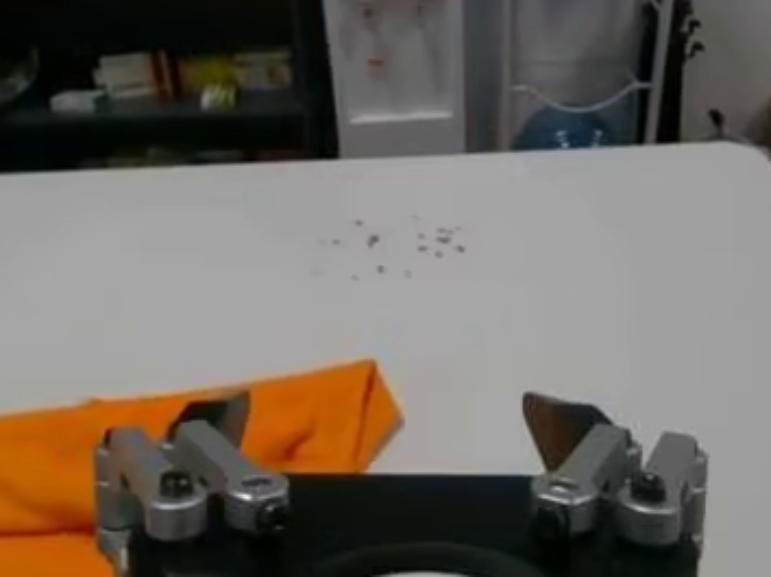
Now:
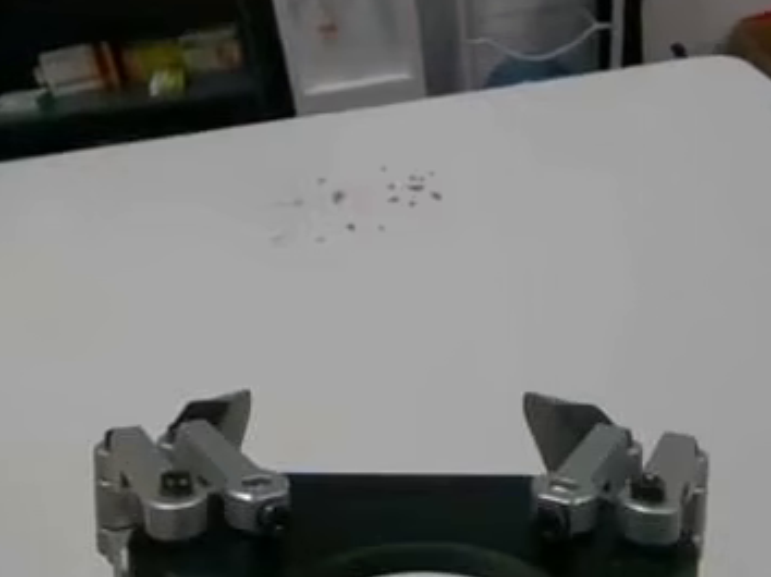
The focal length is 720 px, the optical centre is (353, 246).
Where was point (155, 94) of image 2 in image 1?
[206, 107]
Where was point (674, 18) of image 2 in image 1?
[714, 83]
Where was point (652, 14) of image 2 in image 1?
[692, 77]
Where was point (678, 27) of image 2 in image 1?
[717, 92]
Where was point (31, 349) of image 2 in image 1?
[93, 349]
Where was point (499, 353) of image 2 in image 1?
[500, 400]
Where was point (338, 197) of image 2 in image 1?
[373, 240]
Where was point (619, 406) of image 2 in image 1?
hidden
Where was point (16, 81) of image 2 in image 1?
[76, 80]
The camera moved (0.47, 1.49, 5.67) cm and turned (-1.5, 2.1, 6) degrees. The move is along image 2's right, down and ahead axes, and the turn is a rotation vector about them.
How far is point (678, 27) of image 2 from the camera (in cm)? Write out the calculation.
Match in image 1: (717, 92)
Lens distortion: small
Corrected for the turn = (717, 92) rotated by (1.5, -2.1, -6) degrees = (668, 39)
Parallax in y = 39 - 27 = 12 px
Pixels from centre = 39 - 246 = -207 px
Depth = (focal length * move down - pixels from centre * move ahead) / parallax = (720 * 1.49 - (-207) * 5.67) / 12 = (1072.8 - (-1173.69)) / 12 = 2246.49 / 12 = 187.2 cm
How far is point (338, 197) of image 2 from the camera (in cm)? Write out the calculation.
Match in image 1: (373, 240)
Lens distortion: small
Corrected for the turn = (373, 240) rotated by (1.5, -2.1, -6) degrees = (345, 221)
Parallax in y = 221 - 197 = 24 px
Pixels from centre = 221 - 246 = -25 px
Depth = (focal length * move down - pixels from centre * move ahead) / parallax = (720 * 1.49 - (-25) * 5.67) / 24 = (1072.8 - (-141.75)) / 24 = 1214.55 / 24 = 50.6 cm
